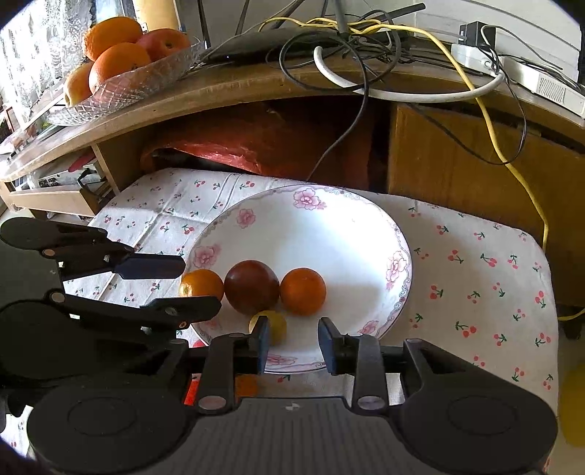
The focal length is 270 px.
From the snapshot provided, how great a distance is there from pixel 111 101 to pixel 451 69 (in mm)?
384

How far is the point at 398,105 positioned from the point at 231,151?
0.211m

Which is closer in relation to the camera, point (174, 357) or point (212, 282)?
point (174, 357)

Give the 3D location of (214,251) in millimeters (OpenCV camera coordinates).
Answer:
(-73, -5, 242)

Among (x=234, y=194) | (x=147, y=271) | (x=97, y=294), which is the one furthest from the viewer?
(x=234, y=194)

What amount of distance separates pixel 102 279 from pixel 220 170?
0.218 m

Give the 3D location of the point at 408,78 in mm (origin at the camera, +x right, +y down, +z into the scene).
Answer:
(96, -151, 176)

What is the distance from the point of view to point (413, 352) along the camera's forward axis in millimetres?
78

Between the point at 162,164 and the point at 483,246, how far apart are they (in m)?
0.451

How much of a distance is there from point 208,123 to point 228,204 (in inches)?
6.01

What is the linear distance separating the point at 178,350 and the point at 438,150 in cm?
25.7

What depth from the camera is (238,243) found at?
255 mm

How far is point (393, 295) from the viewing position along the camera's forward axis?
0.181 metres

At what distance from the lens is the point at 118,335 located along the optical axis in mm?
97

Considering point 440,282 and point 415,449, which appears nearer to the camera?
point 415,449

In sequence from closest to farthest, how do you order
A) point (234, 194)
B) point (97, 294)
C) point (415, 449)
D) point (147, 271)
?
1. point (415, 449)
2. point (147, 271)
3. point (97, 294)
4. point (234, 194)

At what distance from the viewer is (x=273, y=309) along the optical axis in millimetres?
206

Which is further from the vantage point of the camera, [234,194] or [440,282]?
[234,194]

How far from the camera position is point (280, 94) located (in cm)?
21.3

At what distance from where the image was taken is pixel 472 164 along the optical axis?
0.210 metres

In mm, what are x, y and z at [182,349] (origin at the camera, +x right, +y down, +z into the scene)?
(-37, 31, 82)

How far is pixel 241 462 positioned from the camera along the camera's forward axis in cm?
3.8

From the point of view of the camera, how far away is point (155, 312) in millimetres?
125
